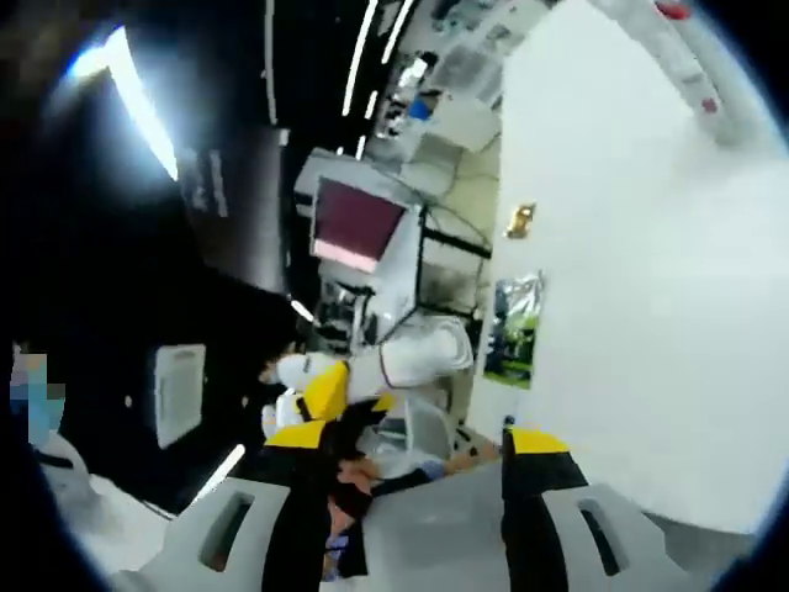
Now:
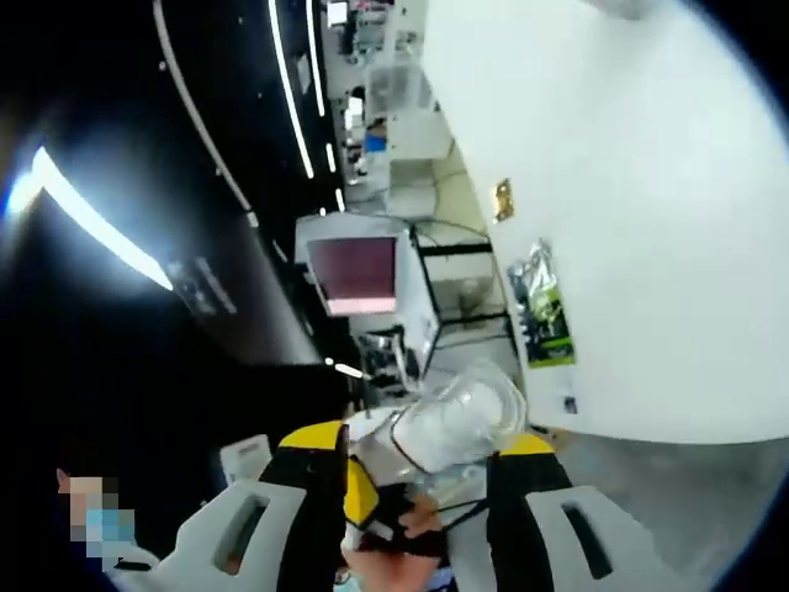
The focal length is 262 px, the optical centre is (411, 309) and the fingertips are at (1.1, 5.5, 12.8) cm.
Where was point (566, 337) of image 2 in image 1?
[528, 364]
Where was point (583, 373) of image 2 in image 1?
[533, 400]
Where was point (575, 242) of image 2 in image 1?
[571, 287]
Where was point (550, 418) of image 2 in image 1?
[486, 429]
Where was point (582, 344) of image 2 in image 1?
[540, 376]
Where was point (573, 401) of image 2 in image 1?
[513, 421]
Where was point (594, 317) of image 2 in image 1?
[562, 357]
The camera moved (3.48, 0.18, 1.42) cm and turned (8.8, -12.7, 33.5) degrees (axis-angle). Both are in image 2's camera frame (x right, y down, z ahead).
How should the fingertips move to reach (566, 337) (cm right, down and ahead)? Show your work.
In image 1: (528, 364)
Lens distortion: too large to triangulate
Depth by eye: about 26.0 cm
Right of the camera: about 17.7 cm
Down from the camera: about 3.2 cm
Offset = (right, down, depth) - fingertips = (17.7, 3.2, 26.0) - (1.1, 5.5, 12.8) = (16.6, -2.3, 13.2) cm
Between the fingers? no
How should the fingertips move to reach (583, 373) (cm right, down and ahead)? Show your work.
In image 1: (533, 400)
Lens distortion: too large to triangulate
Depth by eye: about 23.3 cm
Right of the camera: about 18.7 cm
Down from the camera: about 6.9 cm
Offset = (right, down, depth) - fingertips = (18.7, 6.9, 23.3) - (1.1, 5.5, 12.8) = (17.6, 1.4, 10.5) cm
Between the fingers? no
